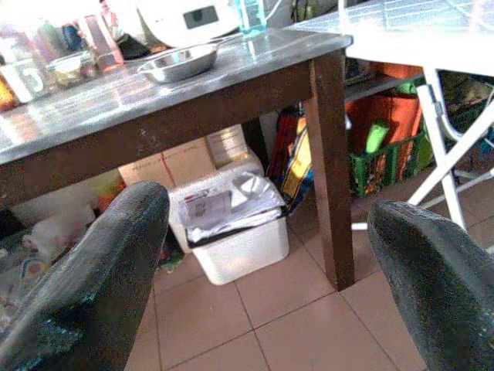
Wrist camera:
is the wooden table leg thinner than 10 cm across
Answer yes or no.
Answer:
yes
